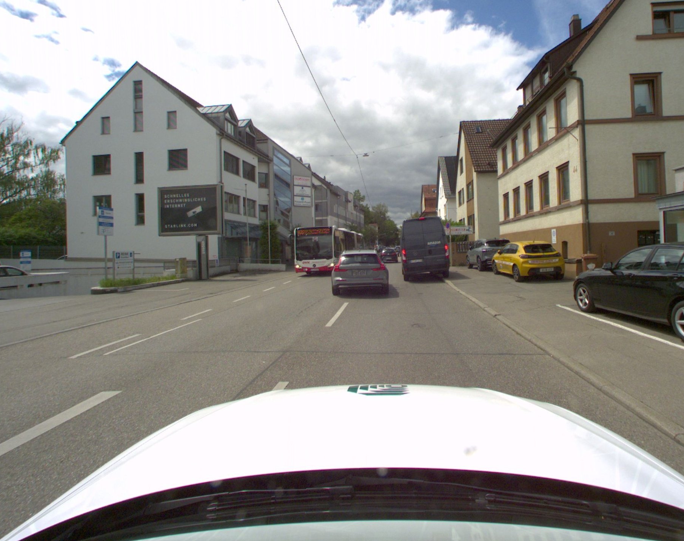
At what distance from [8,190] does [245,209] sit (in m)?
42.2

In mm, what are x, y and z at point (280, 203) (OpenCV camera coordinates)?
(-6703, -7356, 40971)

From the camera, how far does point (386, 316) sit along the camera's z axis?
26.9 feet

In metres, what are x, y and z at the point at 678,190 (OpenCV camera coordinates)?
(8.07, -1.87, 8.02)

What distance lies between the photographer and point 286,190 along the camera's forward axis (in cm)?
4303

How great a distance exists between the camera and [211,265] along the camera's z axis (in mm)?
23995

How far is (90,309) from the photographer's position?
11674 mm

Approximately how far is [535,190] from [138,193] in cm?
2831

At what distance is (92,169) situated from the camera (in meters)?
30.7

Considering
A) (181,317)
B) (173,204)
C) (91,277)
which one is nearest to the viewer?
(181,317)

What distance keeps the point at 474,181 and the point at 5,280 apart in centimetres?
2971

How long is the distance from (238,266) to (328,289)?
15829mm

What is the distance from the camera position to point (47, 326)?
9.09 metres

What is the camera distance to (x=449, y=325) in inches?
279

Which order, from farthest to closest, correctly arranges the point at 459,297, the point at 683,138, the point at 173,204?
the point at 173,204 > the point at 683,138 > the point at 459,297

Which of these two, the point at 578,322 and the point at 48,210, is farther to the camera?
the point at 48,210

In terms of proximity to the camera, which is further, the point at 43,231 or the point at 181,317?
the point at 43,231

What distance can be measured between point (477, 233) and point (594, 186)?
16.2 metres

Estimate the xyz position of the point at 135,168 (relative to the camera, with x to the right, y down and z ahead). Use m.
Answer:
(-16.20, -8.00, 29.93)

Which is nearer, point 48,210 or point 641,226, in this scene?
point 641,226

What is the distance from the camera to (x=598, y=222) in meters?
12.3

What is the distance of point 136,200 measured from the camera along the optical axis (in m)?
30.0

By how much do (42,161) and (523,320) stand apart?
70339mm
